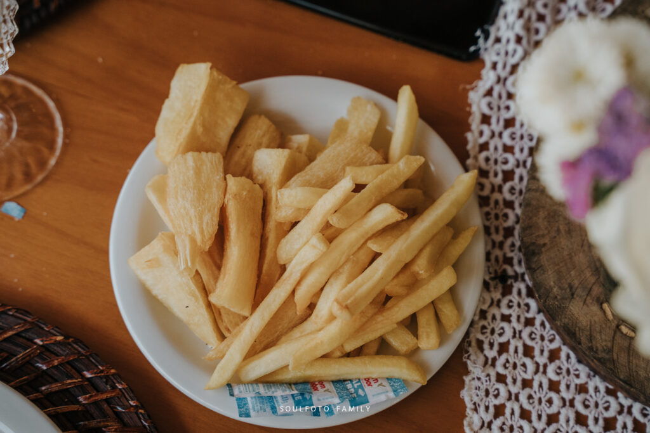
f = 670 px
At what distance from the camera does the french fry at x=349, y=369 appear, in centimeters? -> 35.8 cm
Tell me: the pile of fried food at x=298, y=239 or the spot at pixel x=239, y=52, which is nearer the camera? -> the pile of fried food at x=298, y=239
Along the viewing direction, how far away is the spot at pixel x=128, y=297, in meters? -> 0.378 m
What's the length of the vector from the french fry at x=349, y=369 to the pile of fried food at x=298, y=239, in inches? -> 3.0 in
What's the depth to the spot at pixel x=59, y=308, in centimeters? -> 40.3 cm
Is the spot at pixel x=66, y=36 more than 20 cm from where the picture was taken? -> yes
